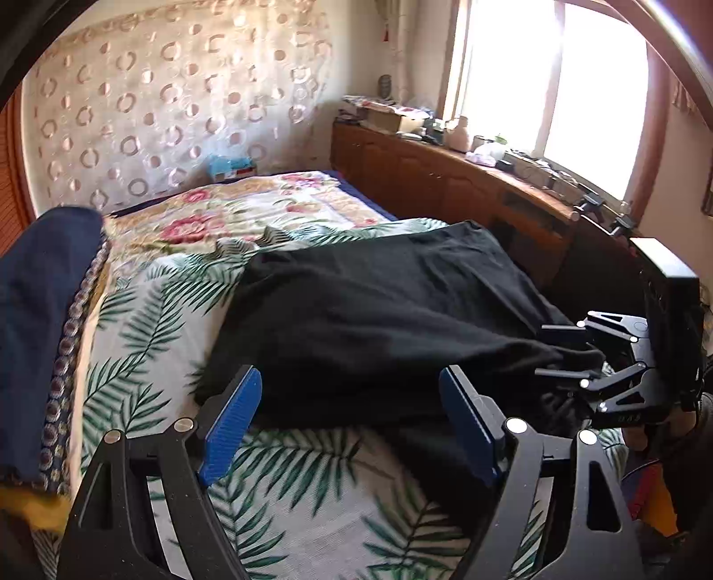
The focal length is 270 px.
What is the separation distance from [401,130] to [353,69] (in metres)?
0.814

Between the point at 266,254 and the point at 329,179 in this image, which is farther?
the point at 329,179

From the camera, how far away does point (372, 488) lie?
156mm

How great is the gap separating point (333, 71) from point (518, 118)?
52.04 inches

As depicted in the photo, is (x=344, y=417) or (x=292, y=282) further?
(x=292, y=282)

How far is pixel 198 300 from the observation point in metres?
0.263

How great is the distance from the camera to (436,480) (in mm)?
156

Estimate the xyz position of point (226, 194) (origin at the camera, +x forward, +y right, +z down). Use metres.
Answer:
(1.077, -0.545, -0.471)

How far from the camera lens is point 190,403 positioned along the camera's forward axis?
0.183 meters

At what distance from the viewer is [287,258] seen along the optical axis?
0.309 meters

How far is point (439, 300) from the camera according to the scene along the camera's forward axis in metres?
0.289

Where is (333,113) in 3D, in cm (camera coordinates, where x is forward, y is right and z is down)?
(175.1, -12.4, -143.0)

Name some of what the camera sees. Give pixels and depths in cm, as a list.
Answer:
- wooden cabinet [446, 179]: 127.7 cm
- floral quilt [250, 210]: 98.7 cm
- palm-leaf bedsheet [147, 321]: 23.0 cm

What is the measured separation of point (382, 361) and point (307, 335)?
62 millimetres

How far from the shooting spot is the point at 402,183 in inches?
59.89

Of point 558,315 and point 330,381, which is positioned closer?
point 330,381

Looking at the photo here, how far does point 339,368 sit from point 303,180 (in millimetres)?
1281

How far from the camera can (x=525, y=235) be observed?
1086 millimetres
